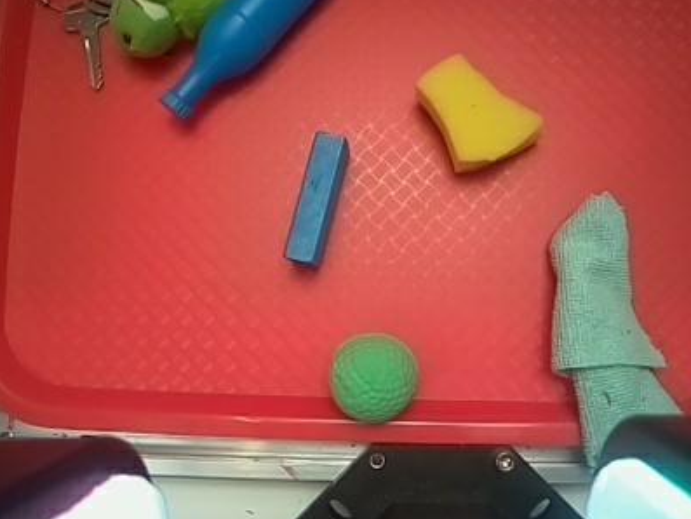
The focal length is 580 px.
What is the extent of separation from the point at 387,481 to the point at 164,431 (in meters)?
0.114

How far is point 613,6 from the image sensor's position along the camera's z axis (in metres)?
0.308

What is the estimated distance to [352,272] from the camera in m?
0.302

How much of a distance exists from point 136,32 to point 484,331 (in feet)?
0.793

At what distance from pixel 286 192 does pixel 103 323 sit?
12.0cm

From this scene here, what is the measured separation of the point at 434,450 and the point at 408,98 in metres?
0.182

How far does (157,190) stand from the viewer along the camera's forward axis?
313 millimetres

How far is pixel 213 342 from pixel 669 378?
0.775ft

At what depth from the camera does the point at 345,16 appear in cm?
31.6

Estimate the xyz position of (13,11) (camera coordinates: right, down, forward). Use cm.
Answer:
(-18.9, -14.1, 31.7)

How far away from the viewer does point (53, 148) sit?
12.54 inches

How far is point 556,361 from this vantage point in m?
0.267

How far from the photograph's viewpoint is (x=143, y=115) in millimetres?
317

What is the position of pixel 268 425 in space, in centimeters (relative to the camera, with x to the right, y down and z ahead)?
(-3.8, 8.2, 28.3)

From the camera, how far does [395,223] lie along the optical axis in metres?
0.303

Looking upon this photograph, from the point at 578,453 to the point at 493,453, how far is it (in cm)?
4.9

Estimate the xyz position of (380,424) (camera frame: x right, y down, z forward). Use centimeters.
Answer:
(1.7, 8.0, 27.7)

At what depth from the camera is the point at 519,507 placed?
0.259 m
